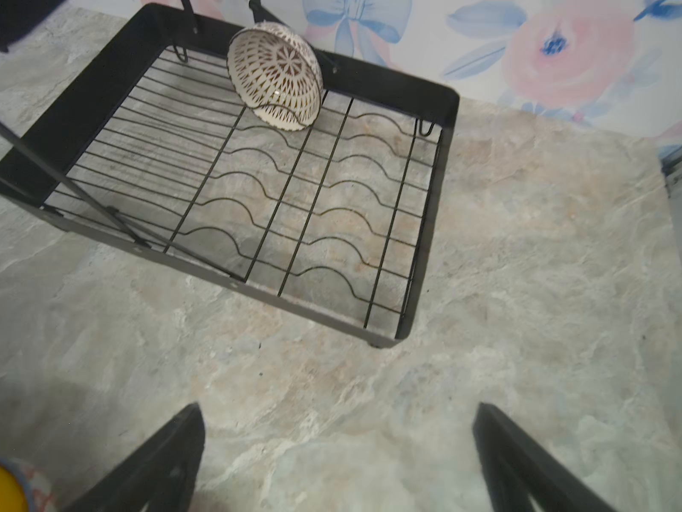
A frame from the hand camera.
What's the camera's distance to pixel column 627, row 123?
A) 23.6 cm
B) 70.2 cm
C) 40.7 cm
C) 40.7 cm

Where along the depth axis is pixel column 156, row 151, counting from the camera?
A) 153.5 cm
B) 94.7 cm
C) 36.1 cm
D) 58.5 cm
C) 36.1 cm

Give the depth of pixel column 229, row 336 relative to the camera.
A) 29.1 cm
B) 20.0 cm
A) 29.1 cm

